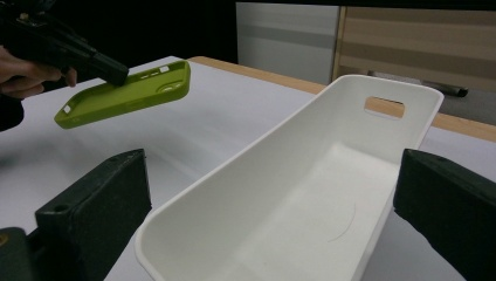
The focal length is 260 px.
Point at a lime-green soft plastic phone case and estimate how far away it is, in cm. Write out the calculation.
Position in the image: (157, 86)
Endpoints: (56, 115), (188, 77)
Span in pixels = sqrt((188 - 56)^2 + (115 - 77)^2) = 137 px
Actual span: about 15.6 cm
Distance from the camera = focal length * actual span / span in pixels = 260 * 15.6 / 137 = 29.6 cm
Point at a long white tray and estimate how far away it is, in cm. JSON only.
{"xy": [277, 219], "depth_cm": 24.0}
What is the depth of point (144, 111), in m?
0.450
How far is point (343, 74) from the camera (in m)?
1.581
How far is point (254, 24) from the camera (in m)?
1.734
